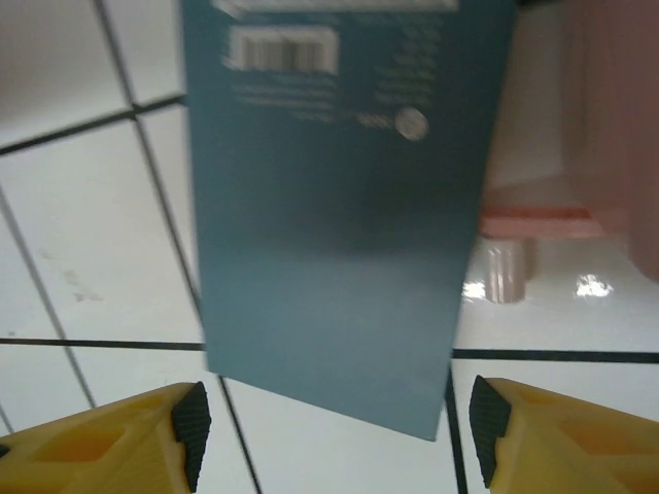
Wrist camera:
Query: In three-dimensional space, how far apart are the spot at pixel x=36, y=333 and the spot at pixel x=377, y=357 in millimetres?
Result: 202mm
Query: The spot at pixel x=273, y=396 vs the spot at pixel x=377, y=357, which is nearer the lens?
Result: The spot at pixel x=377, y=357
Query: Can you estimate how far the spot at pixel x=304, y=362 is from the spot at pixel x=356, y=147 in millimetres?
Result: 78mm
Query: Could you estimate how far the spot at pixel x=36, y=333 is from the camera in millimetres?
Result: 225mm
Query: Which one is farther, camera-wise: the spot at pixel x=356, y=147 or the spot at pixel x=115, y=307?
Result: The spot at pixel x=115, y=307
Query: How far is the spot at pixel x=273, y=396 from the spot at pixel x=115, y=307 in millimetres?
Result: 87mm
